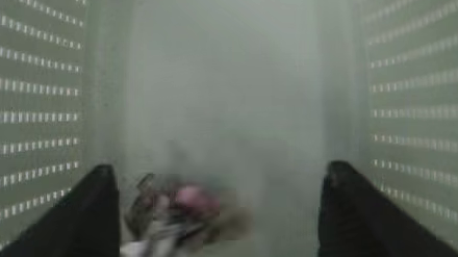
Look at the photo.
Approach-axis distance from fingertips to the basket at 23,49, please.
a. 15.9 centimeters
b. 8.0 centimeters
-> b.
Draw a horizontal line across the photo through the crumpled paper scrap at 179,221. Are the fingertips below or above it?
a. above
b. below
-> a.
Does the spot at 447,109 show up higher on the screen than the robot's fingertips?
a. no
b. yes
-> b.
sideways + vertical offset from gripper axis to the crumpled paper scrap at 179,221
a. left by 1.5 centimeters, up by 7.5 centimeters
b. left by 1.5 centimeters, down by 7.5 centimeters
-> b.
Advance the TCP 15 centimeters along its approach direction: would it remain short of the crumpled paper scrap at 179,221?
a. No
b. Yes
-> a.
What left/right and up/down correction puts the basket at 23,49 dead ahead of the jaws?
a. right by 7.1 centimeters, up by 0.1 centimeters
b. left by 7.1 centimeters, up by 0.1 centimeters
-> b.
